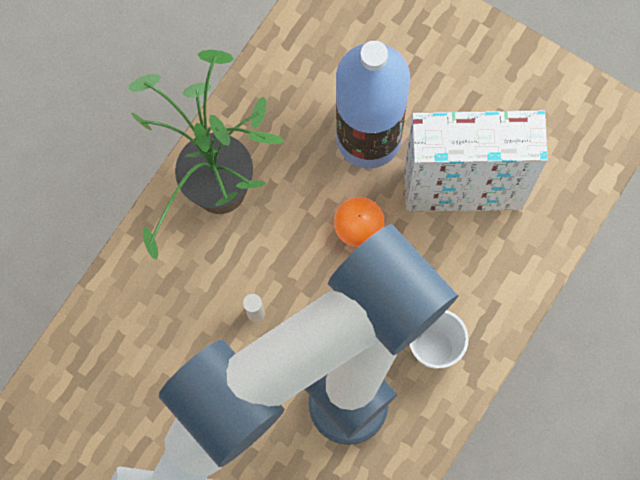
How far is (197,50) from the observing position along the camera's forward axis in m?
2.824

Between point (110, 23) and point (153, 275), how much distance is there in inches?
46.26

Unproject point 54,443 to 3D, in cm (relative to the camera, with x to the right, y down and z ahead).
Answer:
(-34.1, 26.1, 175.1)

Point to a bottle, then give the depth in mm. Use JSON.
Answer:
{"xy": [371, 104], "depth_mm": 1593}

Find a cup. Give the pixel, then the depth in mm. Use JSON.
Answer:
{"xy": [441, 342], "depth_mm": 1769}

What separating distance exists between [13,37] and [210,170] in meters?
1.252

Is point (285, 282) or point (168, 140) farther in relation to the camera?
point (168, 140)

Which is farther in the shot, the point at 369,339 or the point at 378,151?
the point at 378,151

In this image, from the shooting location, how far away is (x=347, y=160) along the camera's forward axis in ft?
6.010

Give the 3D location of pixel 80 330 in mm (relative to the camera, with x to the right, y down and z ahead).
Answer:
(-314, 119, 1784)

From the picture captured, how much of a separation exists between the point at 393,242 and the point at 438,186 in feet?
1.786

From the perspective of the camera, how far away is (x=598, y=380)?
8.703ft

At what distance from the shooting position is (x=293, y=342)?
1176 mm

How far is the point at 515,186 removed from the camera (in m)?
1.699

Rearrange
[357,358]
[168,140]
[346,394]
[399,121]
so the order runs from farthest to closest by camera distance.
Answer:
[168,140] → [399,121] → [346,394] → [357,358]

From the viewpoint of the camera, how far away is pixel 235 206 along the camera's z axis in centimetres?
178.7

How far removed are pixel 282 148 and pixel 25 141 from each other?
1.099 meters

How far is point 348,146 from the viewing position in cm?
176.7

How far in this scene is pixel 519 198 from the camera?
175.5 centimetres
